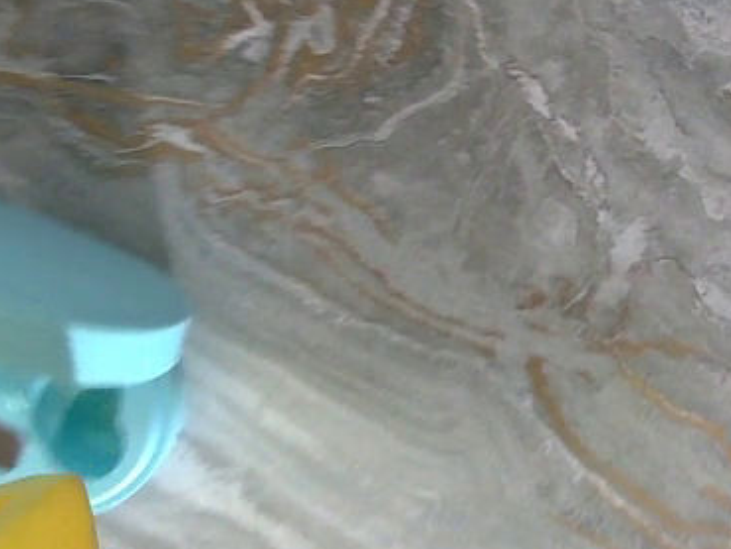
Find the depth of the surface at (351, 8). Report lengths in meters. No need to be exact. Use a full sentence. The surface at (351, 8) sits 0.14 meters from the camera.
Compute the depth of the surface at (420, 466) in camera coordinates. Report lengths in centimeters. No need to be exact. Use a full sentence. From the viewpoint of this photo, the surface at (420, 466) is 15 centimeters away.
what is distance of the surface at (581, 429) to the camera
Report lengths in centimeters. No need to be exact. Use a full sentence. Looking through the camera, the surface at (581, 429) is about 14 centimeters away.
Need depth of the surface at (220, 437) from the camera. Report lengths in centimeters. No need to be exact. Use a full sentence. The distance from the camera to the surface at (220, 437) is 15 centimeters.
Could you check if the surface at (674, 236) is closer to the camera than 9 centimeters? No.
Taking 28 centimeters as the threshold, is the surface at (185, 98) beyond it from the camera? No.
